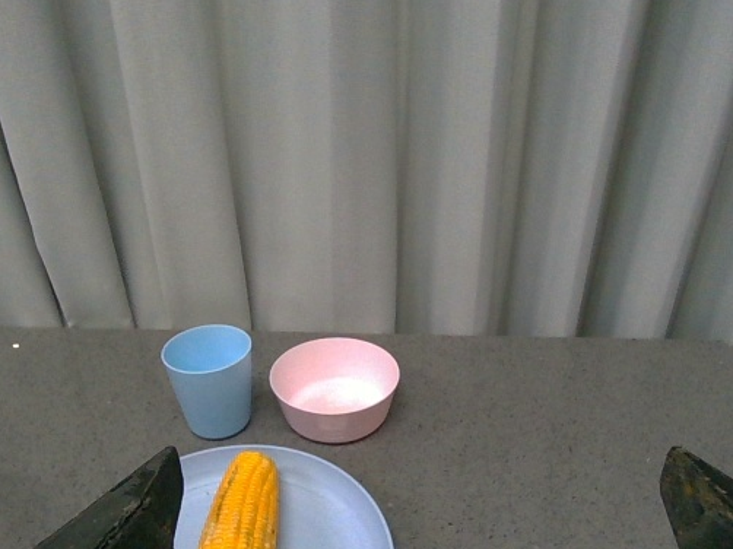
- The bowl near (335, 387) is the destination. Which way should the cup be pushed: left or right?
a. right
b. left
- a. right
- Quick check: is the bowl near (335, 387) narrow enough for fingers that open to 15cm?
a. Yes
b. No
- a. Yes
- Hey, can you tell me if the cup is wider than 20cm?
a. Yes
b. No
- b. No
